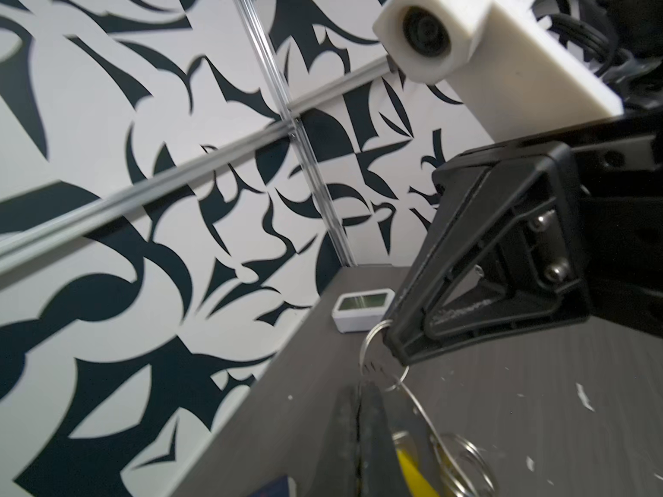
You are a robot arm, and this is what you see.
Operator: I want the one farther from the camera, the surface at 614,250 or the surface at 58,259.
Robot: The surface at 58,259 lies farther out.
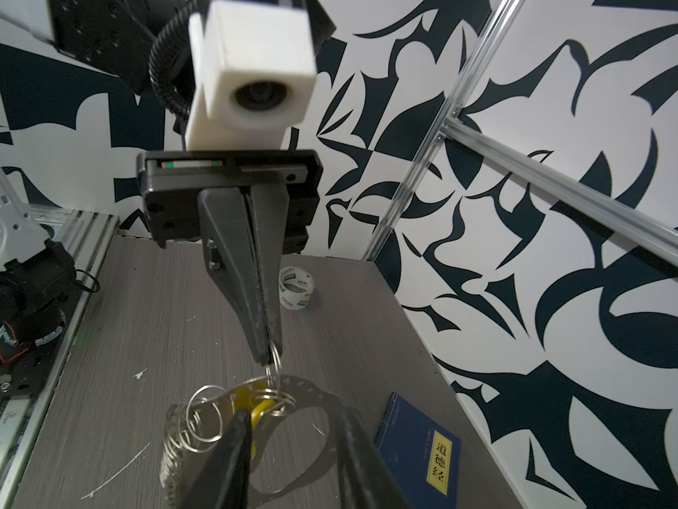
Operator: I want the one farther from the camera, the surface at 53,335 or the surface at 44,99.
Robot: The surface at 44,99 lies farther out.
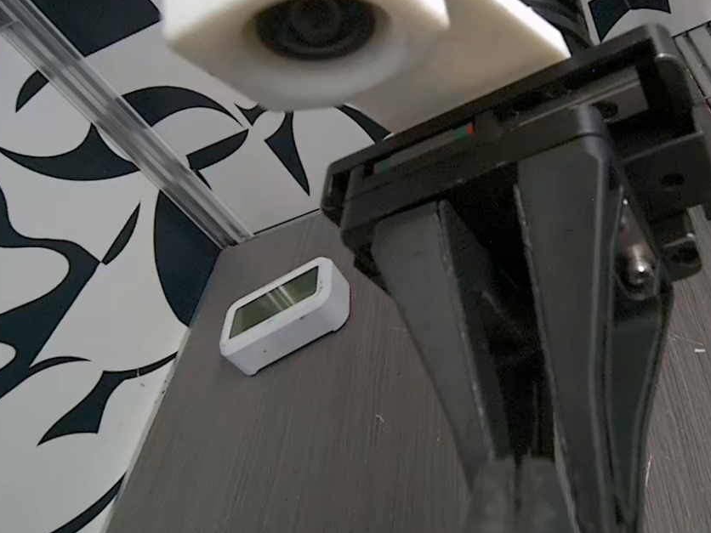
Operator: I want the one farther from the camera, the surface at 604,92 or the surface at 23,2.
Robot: The surface at 23,2 lies farther out.
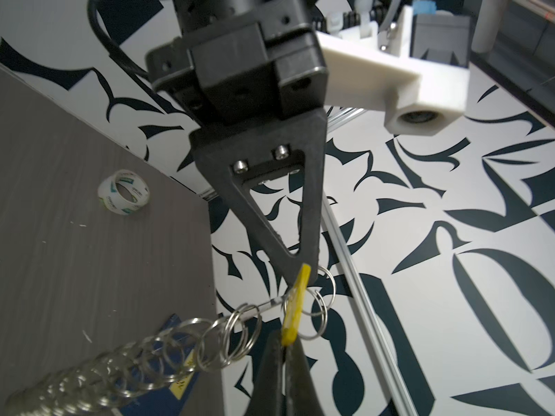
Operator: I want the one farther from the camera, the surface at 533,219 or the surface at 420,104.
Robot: The surface at 533,219 lies farther out.
